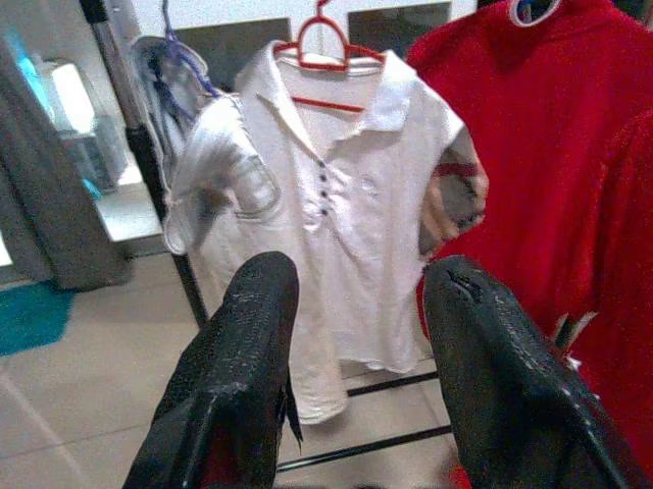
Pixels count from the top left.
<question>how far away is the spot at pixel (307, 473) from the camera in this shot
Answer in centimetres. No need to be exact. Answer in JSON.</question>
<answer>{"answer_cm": 86}</answer>
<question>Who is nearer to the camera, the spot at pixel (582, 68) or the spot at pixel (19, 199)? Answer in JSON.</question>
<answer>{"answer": "spot at pixel (582, 68)"}</answer>
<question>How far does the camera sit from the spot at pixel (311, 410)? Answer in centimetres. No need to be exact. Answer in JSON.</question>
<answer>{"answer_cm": 60}</answer>
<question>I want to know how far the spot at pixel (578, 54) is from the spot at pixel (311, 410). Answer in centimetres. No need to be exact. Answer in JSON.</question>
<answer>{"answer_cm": 59}</answer>
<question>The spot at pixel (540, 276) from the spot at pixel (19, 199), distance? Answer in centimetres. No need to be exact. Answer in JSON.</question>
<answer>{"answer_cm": 128}</answer>
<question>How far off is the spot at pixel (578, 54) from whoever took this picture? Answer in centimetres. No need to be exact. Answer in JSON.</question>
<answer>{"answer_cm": 52}</answer>
